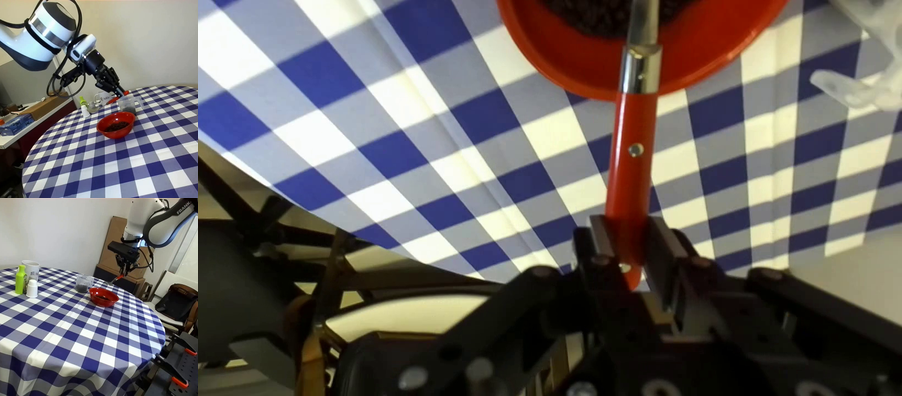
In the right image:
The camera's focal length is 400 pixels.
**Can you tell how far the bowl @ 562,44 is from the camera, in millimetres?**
258 millimetres or so.

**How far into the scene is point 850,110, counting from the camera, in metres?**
It's 0.350 metres away.

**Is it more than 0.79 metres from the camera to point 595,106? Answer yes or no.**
No

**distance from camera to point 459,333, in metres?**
Depth: 0.094 metres.

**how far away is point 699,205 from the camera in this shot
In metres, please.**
It's 0.418 metres away.

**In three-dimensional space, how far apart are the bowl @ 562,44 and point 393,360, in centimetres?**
About 85.3 centimetres, straight-line.

